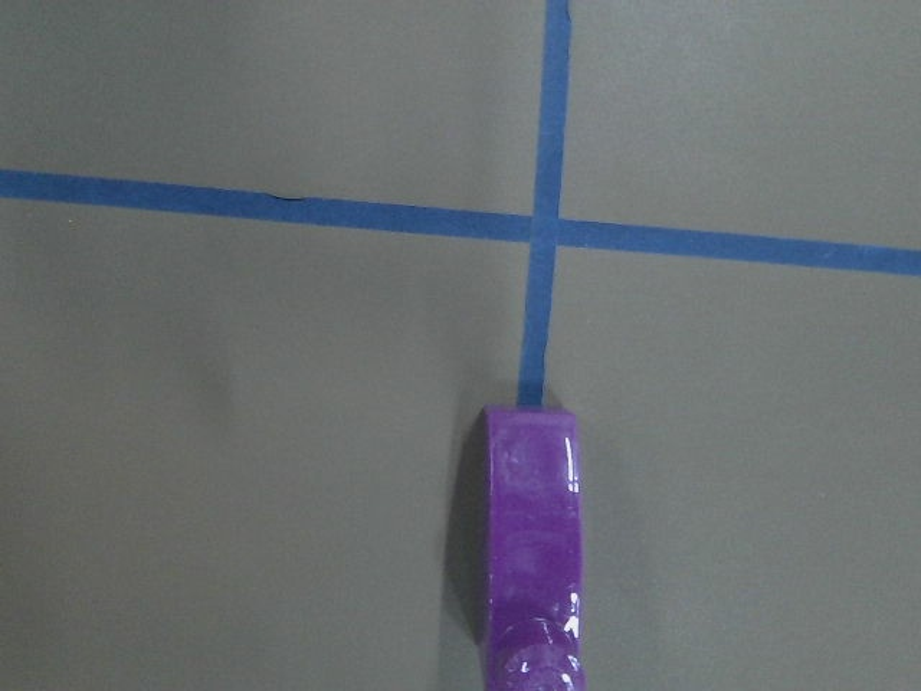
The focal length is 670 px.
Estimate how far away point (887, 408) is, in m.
0.260
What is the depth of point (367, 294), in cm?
25.0
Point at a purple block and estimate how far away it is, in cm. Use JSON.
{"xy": [536, 526], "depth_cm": 22.2}
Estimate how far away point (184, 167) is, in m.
0.245
